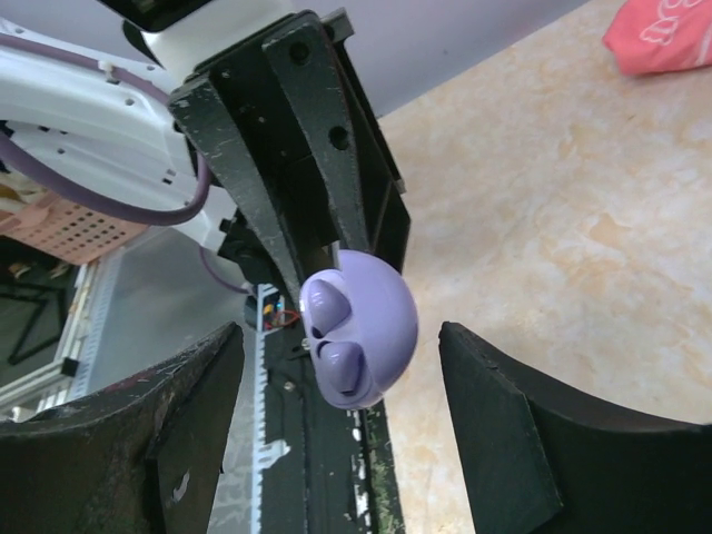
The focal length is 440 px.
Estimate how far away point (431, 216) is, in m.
0.502
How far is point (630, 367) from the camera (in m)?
0.328
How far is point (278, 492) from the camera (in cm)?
42.1
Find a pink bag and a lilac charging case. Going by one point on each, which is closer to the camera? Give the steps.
Pink bag: at (653, 36), depth ≈ 40.7 cm
Lilac charging case: at (359, 316), depth ≈ 12.7 cm
Depths: 12.7 < 40.7
Closer to the camera: lilac charging case
